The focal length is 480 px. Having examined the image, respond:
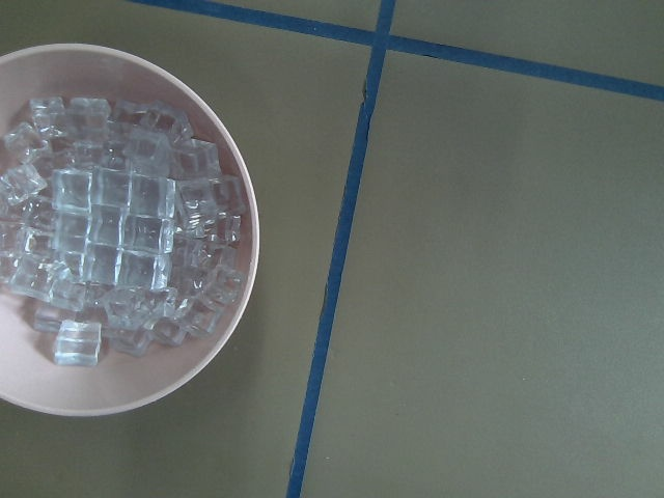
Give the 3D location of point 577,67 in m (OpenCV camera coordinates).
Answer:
(0.173, -0.128, 0.340)

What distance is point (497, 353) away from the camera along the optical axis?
355mm

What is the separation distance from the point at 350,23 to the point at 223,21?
0.296ft

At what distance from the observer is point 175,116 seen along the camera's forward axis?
0.298 m

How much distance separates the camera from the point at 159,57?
1.130 feet

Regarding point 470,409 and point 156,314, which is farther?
point 470,409

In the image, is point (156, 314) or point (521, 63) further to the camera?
point (521, 63)

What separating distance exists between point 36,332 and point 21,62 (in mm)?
166

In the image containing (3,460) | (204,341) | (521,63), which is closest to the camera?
(204,341)

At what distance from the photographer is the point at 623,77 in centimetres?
34.0

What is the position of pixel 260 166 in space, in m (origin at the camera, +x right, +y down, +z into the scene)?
(-0.053, -0.059, 0.348)

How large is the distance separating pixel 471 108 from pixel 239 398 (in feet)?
0.896

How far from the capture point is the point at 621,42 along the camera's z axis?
339 millimetres

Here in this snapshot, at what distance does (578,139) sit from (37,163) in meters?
0.366

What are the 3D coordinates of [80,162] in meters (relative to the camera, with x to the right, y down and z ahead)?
(-0.157, -0.053, 0.298)

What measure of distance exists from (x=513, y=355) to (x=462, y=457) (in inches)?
3.39

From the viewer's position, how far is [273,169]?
34.8cm

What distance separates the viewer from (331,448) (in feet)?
1.188

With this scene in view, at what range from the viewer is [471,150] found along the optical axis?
0.345 metres

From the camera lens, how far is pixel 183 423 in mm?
362

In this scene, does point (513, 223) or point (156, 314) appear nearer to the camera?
point (156, 314)

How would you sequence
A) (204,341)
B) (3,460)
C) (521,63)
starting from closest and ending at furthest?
(204,341), (521,63), (3,460)

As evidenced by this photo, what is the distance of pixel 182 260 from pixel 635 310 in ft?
1.061
